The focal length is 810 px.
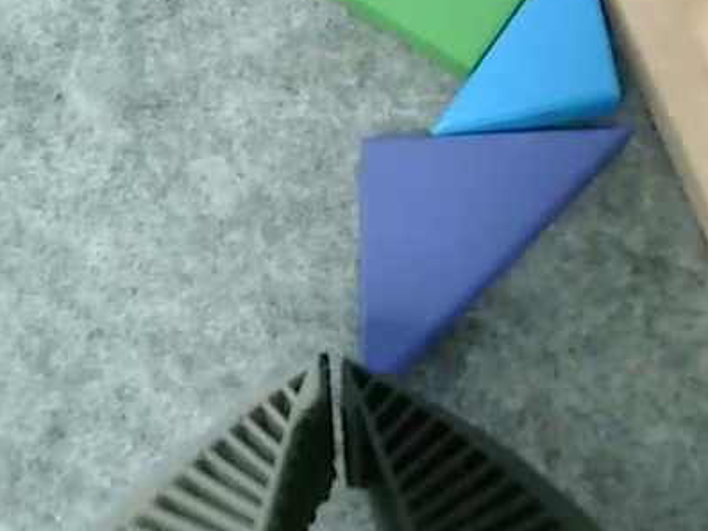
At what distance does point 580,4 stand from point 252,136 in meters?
0.07

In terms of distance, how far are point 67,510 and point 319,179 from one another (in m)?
0.07

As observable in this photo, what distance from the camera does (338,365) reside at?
0.15 m

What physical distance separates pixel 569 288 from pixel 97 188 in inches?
3.66

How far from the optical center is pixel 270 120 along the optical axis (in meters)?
0.16

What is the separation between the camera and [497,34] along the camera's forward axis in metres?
0.14

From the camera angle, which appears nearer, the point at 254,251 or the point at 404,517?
the point at 404,517

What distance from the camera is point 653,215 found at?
14.0 cm

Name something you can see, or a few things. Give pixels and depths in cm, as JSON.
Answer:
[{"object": "dark blue triangle", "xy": [455, 215], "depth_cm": 13.4}]

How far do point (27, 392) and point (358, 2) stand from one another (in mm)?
95

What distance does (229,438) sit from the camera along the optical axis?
0.11 meters

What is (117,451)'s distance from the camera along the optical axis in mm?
151

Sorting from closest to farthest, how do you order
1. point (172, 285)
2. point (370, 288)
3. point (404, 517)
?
1. point (404, 517)
2. point (370, 288)
3. point (172, 285)

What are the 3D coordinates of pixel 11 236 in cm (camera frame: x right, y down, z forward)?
(-6.6, -0.6, 16.4)

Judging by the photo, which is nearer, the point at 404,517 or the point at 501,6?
the point at 404,517

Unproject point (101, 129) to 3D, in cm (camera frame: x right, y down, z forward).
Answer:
(-5.0, -2.7, 16.6)

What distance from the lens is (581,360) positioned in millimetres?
137

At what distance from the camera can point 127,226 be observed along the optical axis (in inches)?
6.30
